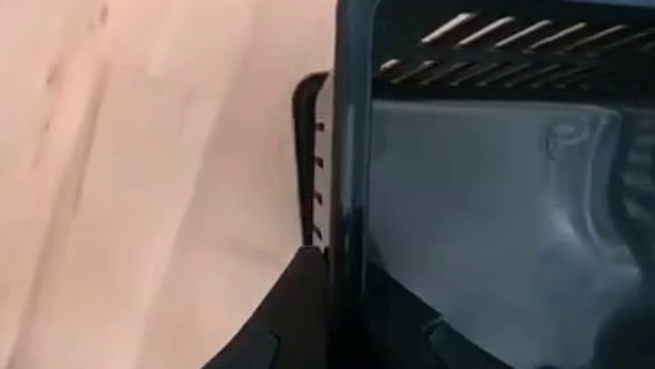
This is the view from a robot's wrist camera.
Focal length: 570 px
The spot at (92, 290) is at a depth of 8.2 inches.
The spot at (202, 136) is at a depth of 8.0 inches.
The spot at (299, 239) lies at roughly 8.3 inches from the camera.
Seen from the camera, the spot at (654, 232) lies at a depth of 6.6 inches.
The camera's distance to the spot at (67, 228) is greater than its distance to the spot at (350, 143) by 4.8 inches.
